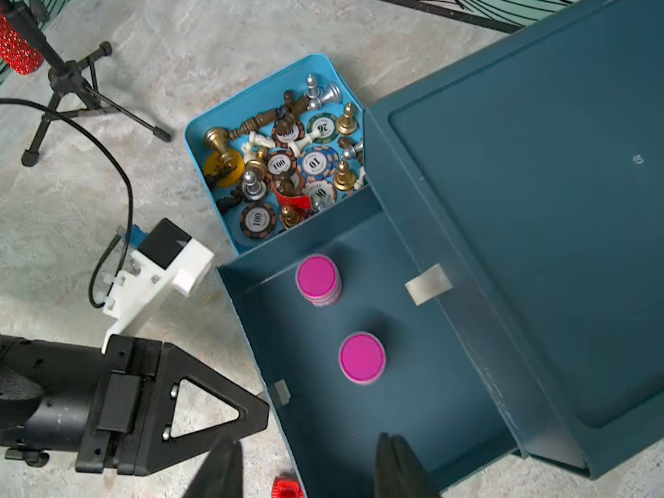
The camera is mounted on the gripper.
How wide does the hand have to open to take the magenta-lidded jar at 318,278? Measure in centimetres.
3.6

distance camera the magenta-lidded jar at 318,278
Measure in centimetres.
34.3

